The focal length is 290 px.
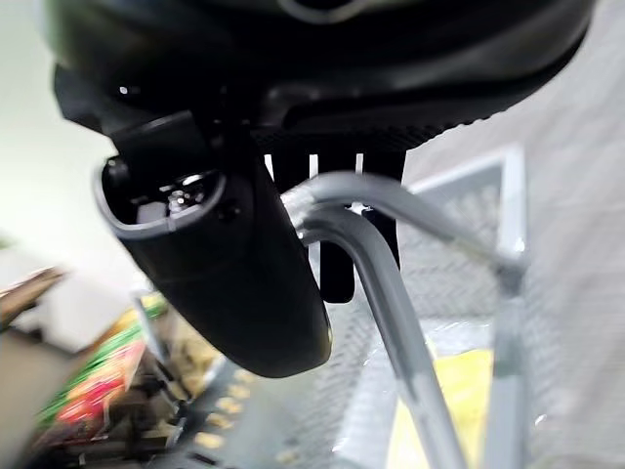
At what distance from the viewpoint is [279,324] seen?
0.079 meters

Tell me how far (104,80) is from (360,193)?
70 mm

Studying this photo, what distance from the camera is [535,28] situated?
0.046 m

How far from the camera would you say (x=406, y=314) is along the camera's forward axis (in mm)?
113

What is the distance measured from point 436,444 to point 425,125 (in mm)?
125

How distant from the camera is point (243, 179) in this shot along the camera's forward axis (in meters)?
0.059

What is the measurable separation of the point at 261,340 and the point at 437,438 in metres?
0.092

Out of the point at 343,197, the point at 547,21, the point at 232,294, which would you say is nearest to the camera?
the point at 547,21

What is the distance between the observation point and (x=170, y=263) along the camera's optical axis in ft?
0.193

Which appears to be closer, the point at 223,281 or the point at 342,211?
the point at 223,281

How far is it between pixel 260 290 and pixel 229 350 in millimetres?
26

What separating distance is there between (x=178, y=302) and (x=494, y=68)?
7.8 cm

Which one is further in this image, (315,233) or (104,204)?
(315,233)

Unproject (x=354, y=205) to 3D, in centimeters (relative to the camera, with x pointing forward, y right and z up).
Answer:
(10.8, 1.6, 1.4)

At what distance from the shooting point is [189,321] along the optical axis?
74 mm

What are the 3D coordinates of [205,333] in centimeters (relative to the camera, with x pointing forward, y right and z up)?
(7.7, -2.8, -2.4)

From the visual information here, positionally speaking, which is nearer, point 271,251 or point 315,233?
point 271,251

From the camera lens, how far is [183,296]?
0.214 feet

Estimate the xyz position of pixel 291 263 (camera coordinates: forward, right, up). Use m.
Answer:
(0.072, -0.005, -0.005)

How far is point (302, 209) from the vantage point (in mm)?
95

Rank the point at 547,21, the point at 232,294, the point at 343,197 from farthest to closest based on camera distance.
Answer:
the point at 343,197 → the point at 232,294 → the point at 547,21

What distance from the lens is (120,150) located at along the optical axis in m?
0.054

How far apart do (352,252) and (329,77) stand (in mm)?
59
